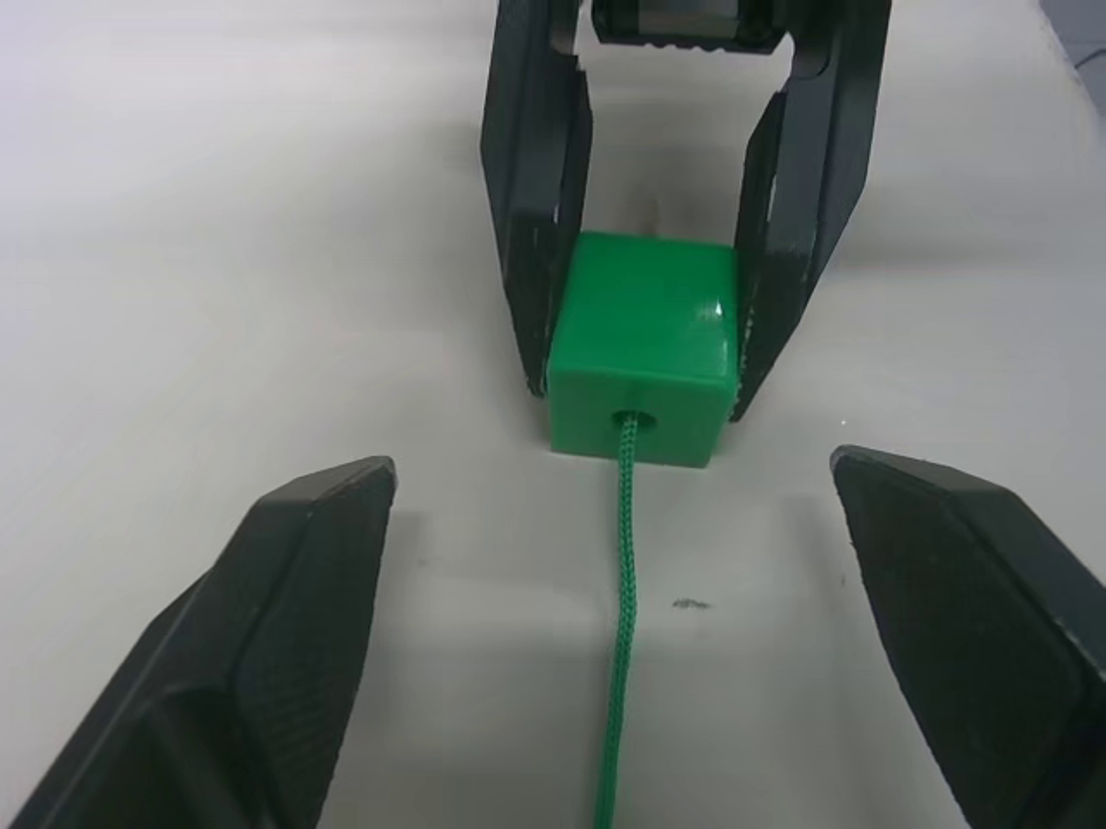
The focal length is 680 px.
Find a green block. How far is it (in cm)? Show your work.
Pixel: (647, 327)
Edges: (554, 340), (736, 359)
Apparent size = √((736 − 554)² + (359 − 340)²) = 183 px
True size ≈ 2.7 cm
Distance = focal length × true size ÷ apparent size = 680 × 2.7 ÷ 183 = 10.0 cm
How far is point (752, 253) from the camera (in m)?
0.10
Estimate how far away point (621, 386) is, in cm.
10.3
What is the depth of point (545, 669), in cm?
10.1
